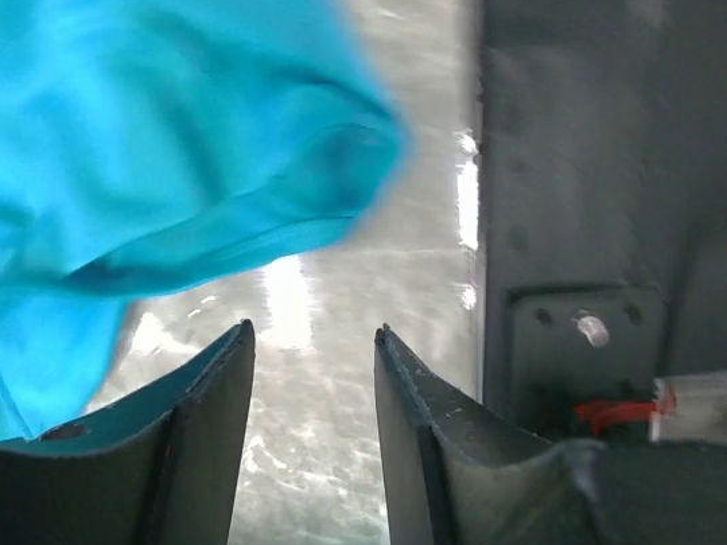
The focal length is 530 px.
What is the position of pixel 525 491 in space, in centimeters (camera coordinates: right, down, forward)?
(1.3, 1.7, 4.2)

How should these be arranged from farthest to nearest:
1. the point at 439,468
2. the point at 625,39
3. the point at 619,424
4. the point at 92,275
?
the point at 619,424 > the point at 92,275 > the point at 625,39 > the point at 439,468

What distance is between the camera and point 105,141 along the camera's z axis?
0.725 feet

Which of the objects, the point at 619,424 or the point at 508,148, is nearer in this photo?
the point at 508,148

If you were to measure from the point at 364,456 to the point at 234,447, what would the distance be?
6.98 inches

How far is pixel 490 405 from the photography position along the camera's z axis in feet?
0.89

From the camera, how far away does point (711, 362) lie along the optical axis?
264mm

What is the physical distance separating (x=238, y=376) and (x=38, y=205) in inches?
6.73

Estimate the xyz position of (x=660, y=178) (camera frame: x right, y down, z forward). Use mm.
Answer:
(129, -41, 236)

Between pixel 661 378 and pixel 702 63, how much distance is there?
144 millimetres

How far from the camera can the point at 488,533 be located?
0.05 m

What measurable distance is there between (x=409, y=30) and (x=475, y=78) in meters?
0.03

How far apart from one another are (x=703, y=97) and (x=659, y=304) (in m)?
0.09

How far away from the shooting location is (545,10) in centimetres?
21.4

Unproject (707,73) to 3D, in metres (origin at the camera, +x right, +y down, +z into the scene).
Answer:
(0.141, -0.082, 0.222)

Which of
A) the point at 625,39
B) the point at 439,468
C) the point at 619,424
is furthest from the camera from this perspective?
the point at 619,424

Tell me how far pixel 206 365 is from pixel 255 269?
0.15m

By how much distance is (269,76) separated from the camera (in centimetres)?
21.8

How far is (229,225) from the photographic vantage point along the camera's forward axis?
0.24m

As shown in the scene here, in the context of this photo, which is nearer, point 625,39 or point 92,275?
point 625,39

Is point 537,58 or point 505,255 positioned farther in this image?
point 505,255

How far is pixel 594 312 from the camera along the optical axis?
251 mm

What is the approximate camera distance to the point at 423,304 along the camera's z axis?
259 mm
